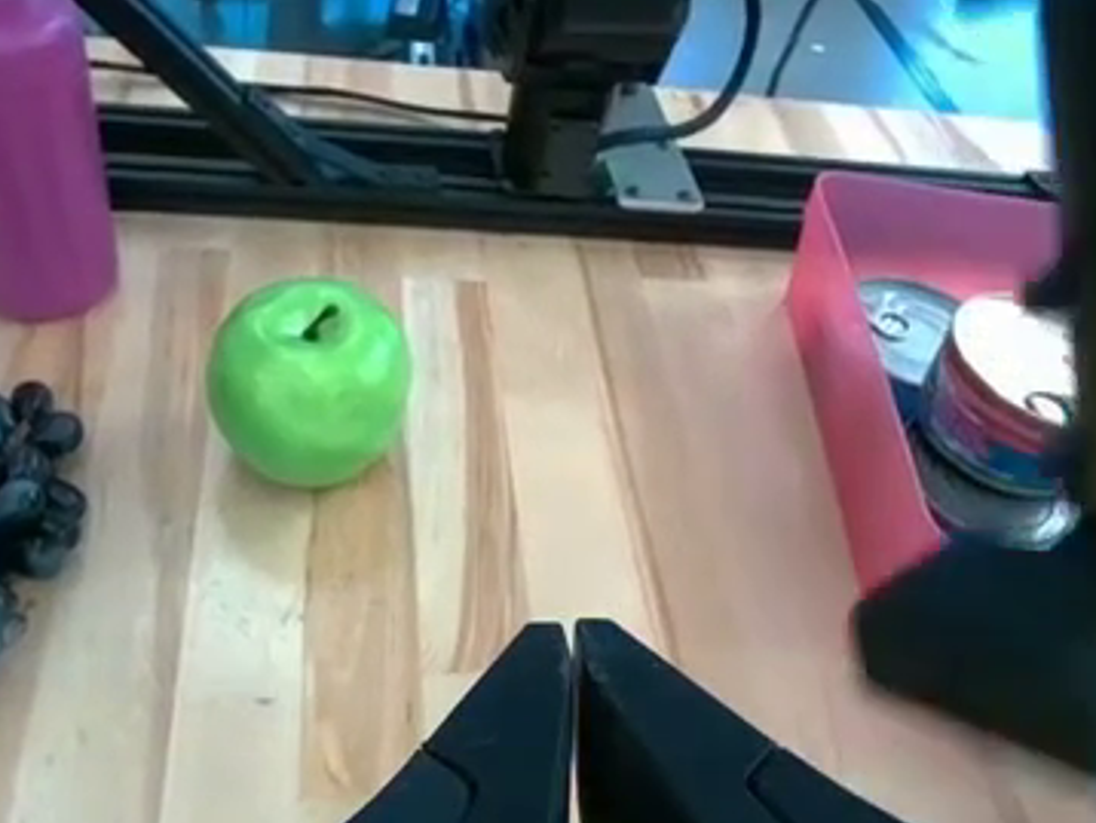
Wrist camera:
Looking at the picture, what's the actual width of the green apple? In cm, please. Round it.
8
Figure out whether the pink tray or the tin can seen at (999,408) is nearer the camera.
tin can
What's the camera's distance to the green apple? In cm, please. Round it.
37
